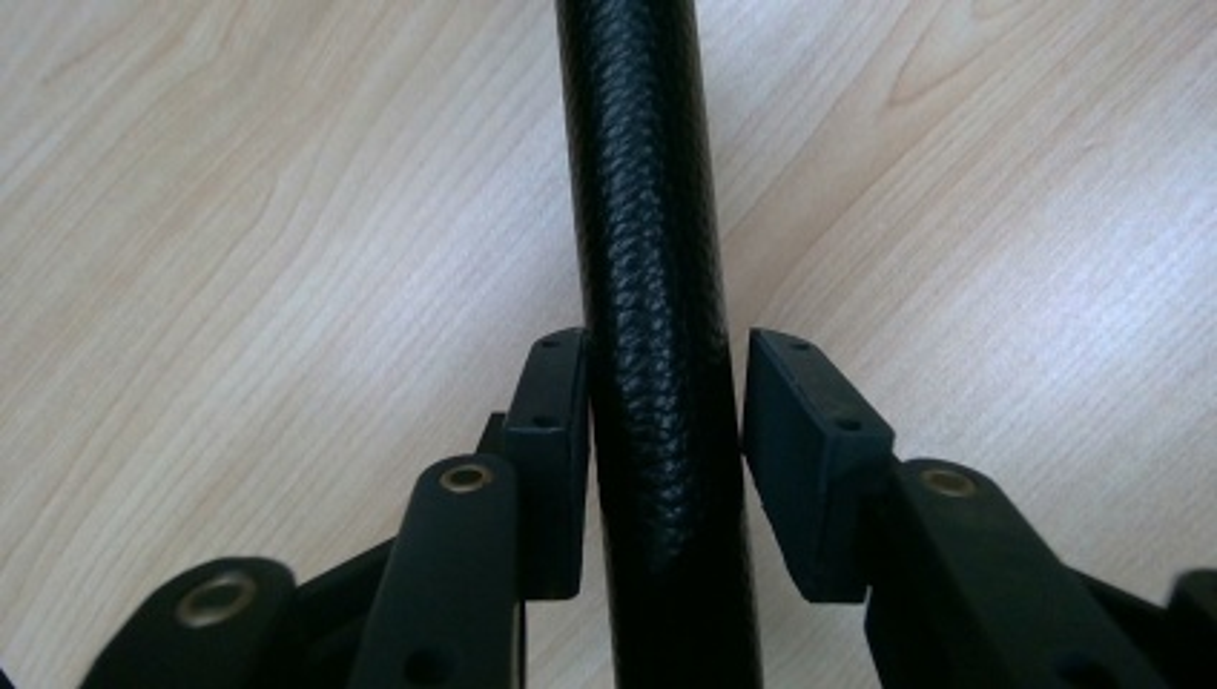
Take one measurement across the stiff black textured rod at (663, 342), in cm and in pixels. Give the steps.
Physical span ~ 2.0 cm
Endpoints: (593, 349), (727, 337)
Span in the image = sqrt((727 - 593)**2 + (349 - 337)**2) = 135 px
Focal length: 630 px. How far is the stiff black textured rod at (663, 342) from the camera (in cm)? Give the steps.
Distance from the camera = focal length * physical span / span in the image = 630 * 2.0 / 135 = 9.3 cm
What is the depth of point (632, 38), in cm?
9.3
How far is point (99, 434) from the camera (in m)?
0.206
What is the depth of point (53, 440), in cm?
20.9
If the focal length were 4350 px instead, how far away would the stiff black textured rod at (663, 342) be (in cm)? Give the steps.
Distance from the camera = focal length * physical span / span in the image = 4350 * 2.0 / 135 = 64.4 cm
